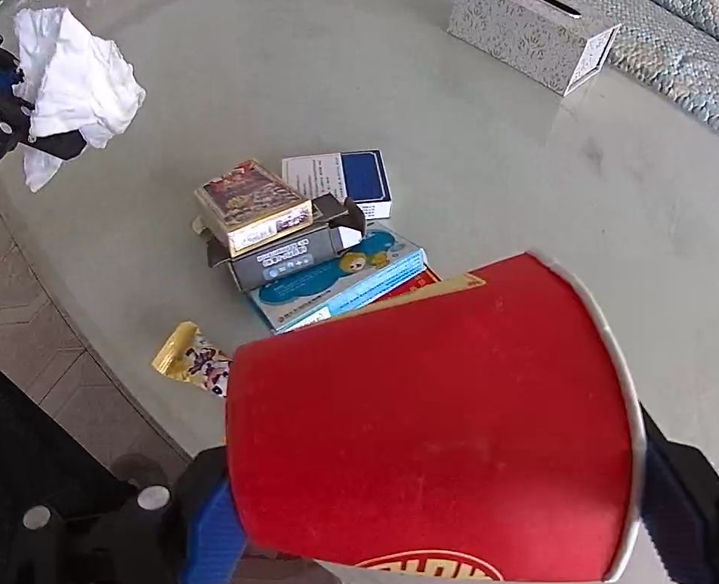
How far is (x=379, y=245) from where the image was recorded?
0.321 meters

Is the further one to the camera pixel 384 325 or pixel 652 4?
pixel 652 4

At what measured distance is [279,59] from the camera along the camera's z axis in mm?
497

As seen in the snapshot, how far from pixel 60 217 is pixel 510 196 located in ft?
1.383

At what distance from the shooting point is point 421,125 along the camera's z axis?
442 mm

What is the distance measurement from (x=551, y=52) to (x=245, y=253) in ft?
1.386

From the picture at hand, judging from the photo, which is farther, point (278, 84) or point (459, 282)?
point (278, 84)

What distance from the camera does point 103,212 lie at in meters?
0.373

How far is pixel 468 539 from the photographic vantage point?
81 millimetres

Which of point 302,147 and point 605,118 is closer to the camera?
point 302,147

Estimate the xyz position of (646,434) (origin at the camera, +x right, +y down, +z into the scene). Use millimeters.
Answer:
(60, 32, 83)

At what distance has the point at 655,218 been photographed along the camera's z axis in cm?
39.2

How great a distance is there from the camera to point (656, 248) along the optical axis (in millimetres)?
372

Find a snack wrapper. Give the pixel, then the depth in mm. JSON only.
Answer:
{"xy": [192, 359], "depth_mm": 278}

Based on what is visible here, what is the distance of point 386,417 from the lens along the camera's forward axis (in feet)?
0.286

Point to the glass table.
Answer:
[528,174]

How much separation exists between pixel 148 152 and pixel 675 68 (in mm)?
941

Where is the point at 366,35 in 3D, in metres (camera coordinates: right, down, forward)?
(-0.004, -0.328, 0.536)

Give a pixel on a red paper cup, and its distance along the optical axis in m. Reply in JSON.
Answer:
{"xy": [430, 439], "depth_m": 0.084}

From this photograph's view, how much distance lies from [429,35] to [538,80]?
15.8 centimetres
